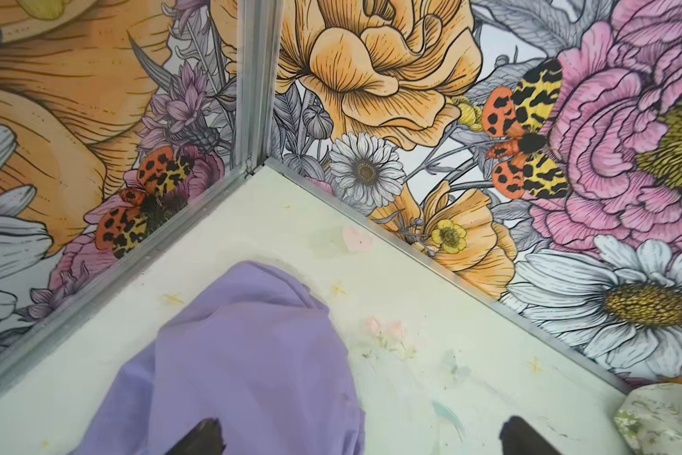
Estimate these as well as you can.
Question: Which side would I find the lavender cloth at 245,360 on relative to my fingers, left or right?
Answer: Left.

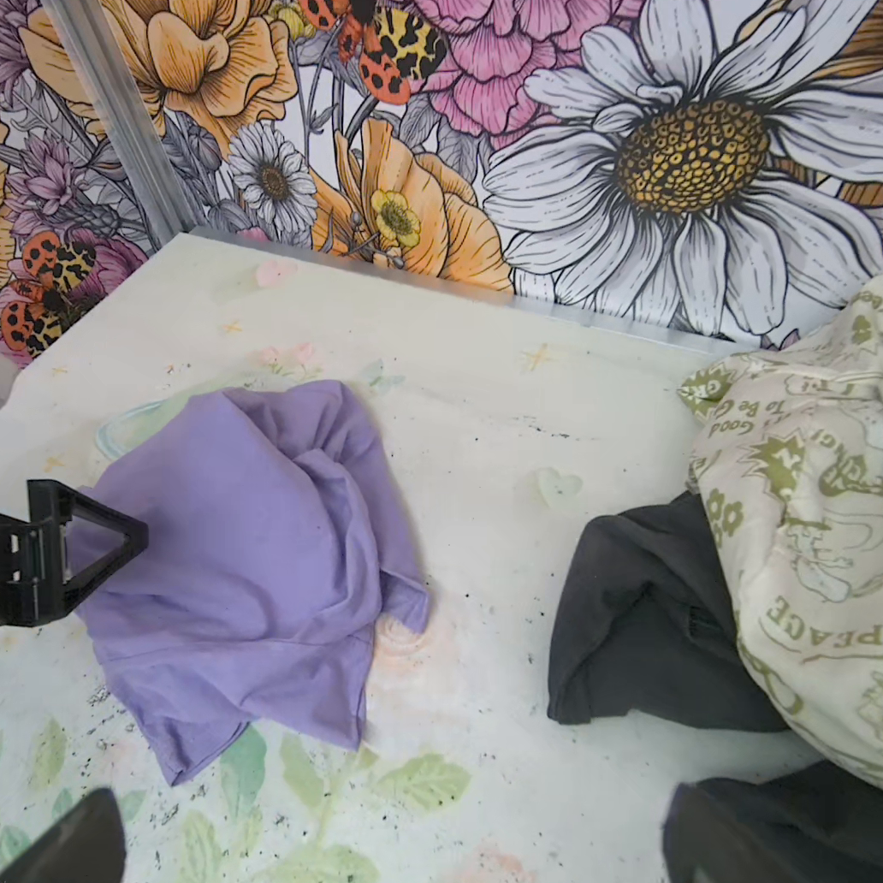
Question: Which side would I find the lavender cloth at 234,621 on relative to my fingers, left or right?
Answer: Left.

